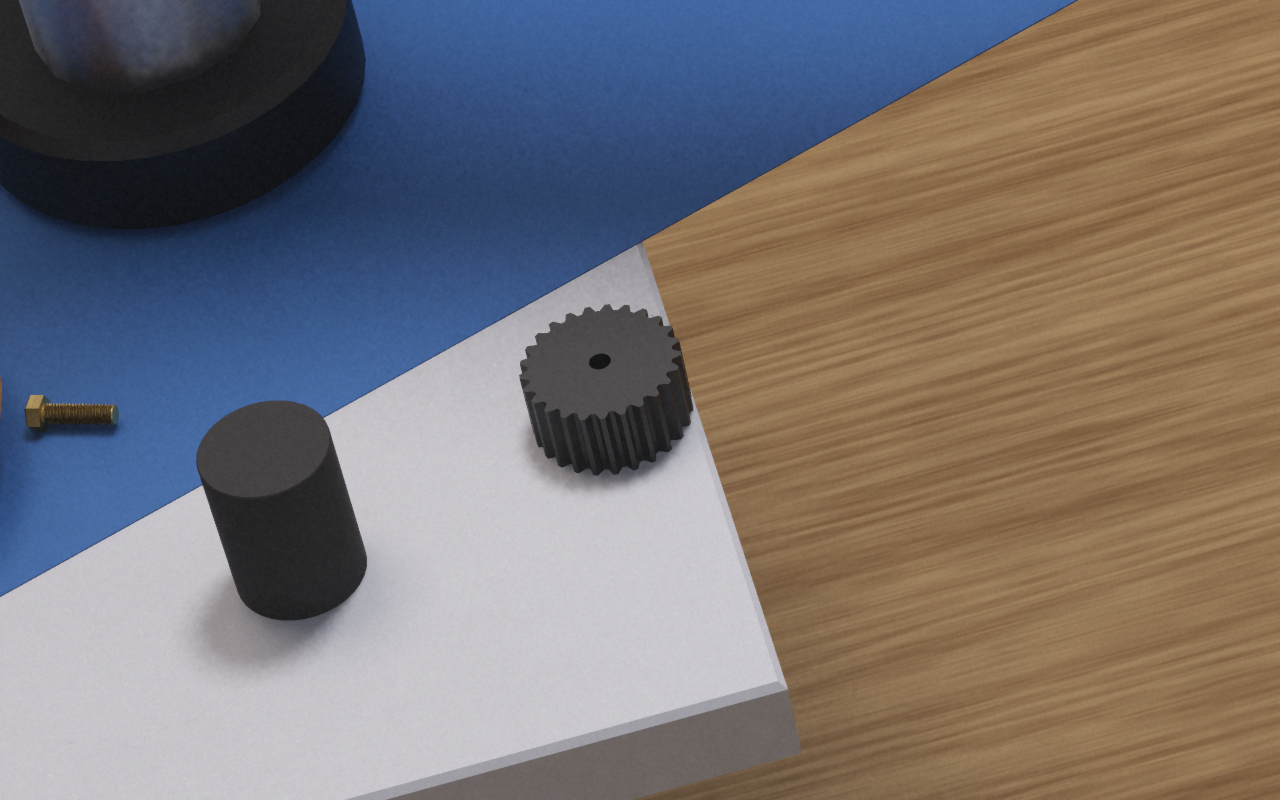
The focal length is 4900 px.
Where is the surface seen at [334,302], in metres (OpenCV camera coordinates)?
(-0.088, -0.028, 1.411)

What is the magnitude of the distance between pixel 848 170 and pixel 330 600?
1.098 m

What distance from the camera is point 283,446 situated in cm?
130.3

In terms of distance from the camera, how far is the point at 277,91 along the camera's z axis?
4.693 ft

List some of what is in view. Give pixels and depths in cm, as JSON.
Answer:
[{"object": "cylinder", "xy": [282, 509], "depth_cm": 129.4}]

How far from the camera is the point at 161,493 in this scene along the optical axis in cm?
136.7

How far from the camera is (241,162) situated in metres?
1.433

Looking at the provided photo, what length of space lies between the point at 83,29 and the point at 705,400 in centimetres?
89.8

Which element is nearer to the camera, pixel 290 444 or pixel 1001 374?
pixel 290 444

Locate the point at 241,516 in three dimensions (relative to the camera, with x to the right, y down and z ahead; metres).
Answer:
(-0.106, 0.031, 1.297)

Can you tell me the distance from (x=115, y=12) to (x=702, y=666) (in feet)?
0.916

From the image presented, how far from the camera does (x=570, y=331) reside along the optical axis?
1.355 meters

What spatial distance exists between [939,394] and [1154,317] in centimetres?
10.8

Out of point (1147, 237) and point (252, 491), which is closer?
point (252, 491)

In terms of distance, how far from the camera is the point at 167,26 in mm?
1424

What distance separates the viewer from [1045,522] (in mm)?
2203

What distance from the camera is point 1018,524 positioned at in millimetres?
2205

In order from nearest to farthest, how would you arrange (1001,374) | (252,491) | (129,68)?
(252,491) → (129,68) → (1001,374)
